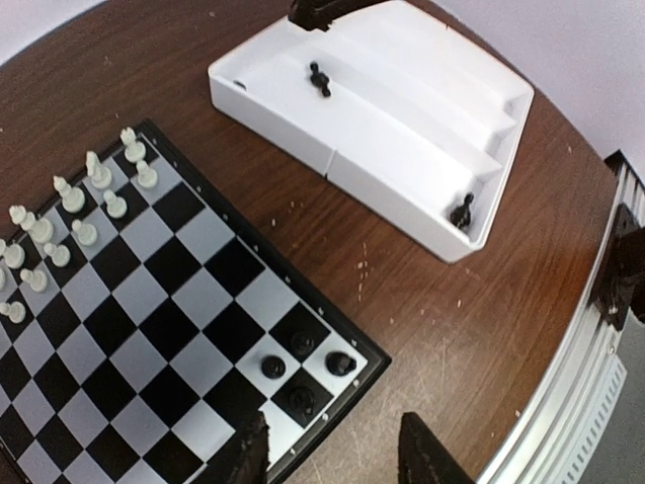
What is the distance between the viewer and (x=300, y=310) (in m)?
0.229

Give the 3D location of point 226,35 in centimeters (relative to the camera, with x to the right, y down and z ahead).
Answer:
(-11.0, -23.4, 33.1)

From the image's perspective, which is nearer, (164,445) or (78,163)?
(164,445)

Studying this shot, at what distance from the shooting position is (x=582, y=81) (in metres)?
0.390

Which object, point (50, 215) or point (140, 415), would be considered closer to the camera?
point (140, 415)

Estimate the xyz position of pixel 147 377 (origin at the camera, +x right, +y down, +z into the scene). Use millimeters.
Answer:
(-117, 88, 194)

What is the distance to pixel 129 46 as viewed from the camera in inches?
12.04

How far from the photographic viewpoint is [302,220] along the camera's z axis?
27.0cm

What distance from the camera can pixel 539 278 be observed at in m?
0.296

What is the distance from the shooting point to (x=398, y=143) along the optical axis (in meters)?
0.311

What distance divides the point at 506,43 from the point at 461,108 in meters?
0.244

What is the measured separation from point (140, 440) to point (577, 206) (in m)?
0.506

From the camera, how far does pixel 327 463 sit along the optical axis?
0.210 m

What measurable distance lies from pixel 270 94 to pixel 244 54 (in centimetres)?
4.8

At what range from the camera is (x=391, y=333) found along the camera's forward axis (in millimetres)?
251

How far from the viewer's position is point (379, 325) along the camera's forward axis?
9.92 inches

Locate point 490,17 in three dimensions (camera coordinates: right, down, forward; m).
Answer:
(0.272, -0.371, 0.431)

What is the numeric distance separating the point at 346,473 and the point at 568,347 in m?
0.253

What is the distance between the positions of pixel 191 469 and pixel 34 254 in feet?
0.649

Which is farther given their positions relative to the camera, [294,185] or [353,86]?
[353,86]

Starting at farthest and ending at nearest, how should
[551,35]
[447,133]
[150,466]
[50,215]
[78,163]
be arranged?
[551,35] → [447,133] → [78,163] → [50,215] → [150,466]

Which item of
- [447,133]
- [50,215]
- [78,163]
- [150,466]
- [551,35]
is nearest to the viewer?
[150,466]

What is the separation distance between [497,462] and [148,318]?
0.304 m
